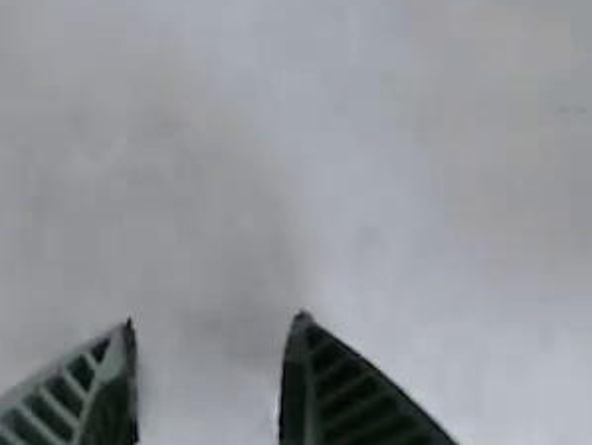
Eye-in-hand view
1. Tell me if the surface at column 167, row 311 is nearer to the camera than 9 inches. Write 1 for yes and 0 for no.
1
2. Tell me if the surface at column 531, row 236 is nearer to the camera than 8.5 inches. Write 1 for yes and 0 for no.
1
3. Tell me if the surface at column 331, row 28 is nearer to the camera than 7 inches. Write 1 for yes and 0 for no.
1
